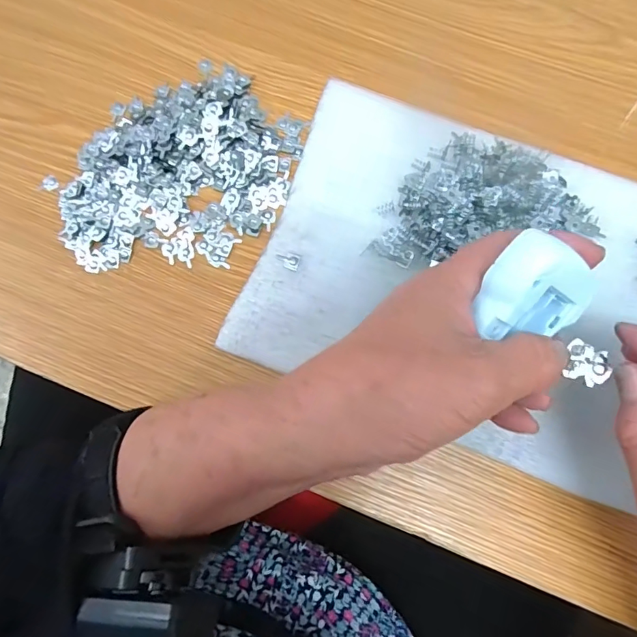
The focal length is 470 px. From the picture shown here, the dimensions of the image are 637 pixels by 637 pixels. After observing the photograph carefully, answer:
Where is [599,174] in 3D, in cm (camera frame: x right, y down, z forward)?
(17.3, -8.8, 28.8)

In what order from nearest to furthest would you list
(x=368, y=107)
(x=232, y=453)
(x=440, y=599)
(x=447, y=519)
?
(x=232, y=453) < (x=447, y=519) < (x=368, y=107) < (x=440, y=599)

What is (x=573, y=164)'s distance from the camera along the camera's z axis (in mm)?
284

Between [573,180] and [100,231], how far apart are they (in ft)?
0.963

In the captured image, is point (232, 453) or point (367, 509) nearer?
point (232, 453)

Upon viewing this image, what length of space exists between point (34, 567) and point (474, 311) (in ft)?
0.706

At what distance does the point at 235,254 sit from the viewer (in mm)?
292

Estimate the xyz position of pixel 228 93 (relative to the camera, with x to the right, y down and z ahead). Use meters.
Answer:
(-0.059, -0.147, 0.307)

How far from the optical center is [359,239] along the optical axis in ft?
0.922

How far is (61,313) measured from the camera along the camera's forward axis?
0.290 metres

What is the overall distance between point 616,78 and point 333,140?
0.636 ft

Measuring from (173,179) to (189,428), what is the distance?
0.590ft

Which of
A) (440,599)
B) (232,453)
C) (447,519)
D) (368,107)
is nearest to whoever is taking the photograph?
(232,453)

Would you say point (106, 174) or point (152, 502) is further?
point (106, 174)

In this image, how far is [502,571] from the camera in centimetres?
25.9

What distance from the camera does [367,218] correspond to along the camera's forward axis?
0.282m

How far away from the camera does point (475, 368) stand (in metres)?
0.171

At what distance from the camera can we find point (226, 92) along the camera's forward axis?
1.007ft

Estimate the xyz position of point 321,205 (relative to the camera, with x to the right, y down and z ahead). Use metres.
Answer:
(0.002, -0.069, 0.284)

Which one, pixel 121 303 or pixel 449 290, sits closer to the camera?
pixel 449 290

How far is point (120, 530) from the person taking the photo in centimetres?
18.4

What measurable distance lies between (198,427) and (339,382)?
0.194ft

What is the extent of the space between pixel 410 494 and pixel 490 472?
0.153 ft
